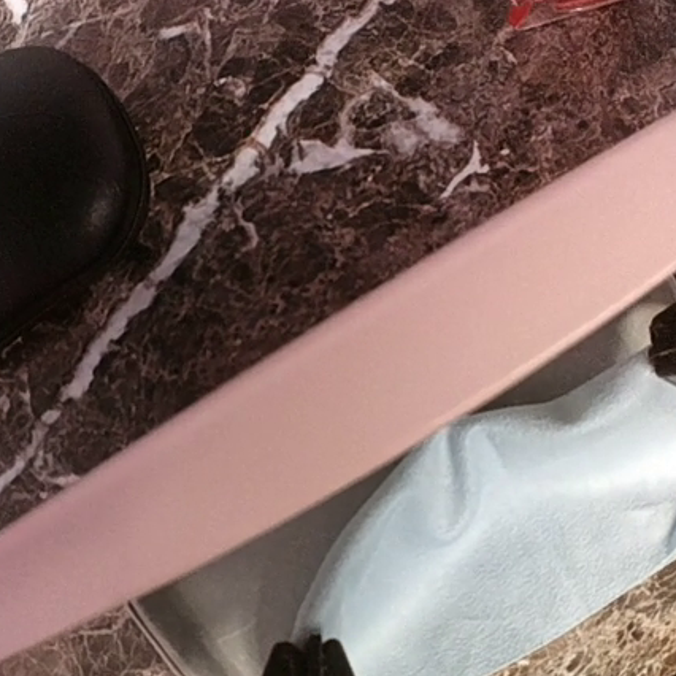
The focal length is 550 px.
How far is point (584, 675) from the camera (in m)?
0.14
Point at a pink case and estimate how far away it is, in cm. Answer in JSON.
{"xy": [508, 295], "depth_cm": 4.9}
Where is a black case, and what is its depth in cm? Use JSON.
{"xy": [3, 189], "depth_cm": 10.1}
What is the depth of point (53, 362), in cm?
13.7
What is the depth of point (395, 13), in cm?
12.2
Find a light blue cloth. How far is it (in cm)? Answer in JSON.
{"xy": [526, 514], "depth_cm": 12.1}
